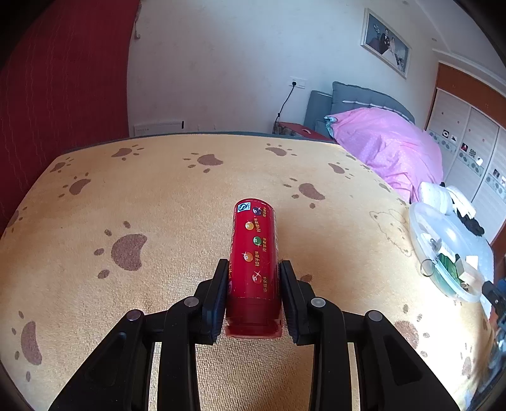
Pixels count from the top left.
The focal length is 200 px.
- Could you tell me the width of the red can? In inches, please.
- 1 inch
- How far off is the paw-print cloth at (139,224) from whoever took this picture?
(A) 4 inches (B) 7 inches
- B
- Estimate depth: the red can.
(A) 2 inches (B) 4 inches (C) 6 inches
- B
